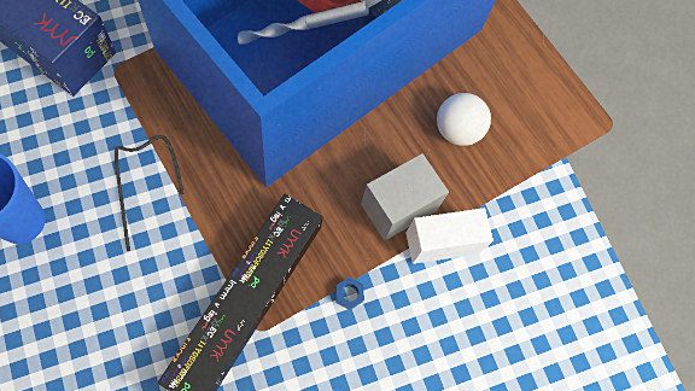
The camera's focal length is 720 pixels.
The block at (403, 196) sits 66.8 cm from the camera.
The range from the camera to the box at (241, 303) is 64.4 cm.
From the viewpoint of this photo, the surface at (454, 241) is 66.6 cm away.
Of the surface at (297, 222) and the surface at (357, 22), the one with the larger depth is the surface at (357, 22).
The actual distance between the surface at (357, 22) and the box at (241, 303) is close to 34.0 cm.
The depth of the surface at (682, 247) is 142.4 cm.
